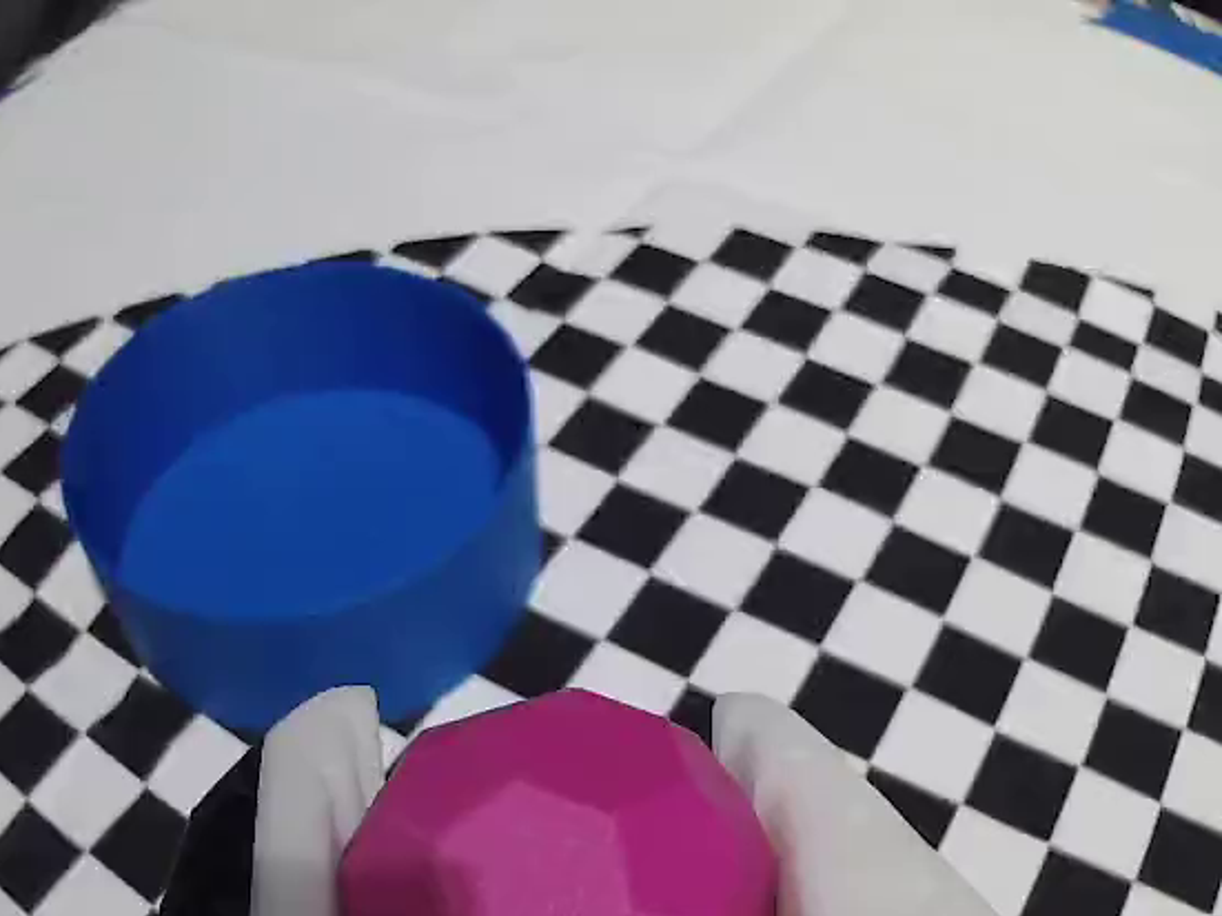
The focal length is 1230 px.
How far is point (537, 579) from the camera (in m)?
0.261
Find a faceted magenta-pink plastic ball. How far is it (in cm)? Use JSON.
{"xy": [559, 863], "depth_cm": 8.1}
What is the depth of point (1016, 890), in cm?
20.8
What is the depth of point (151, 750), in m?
0.235
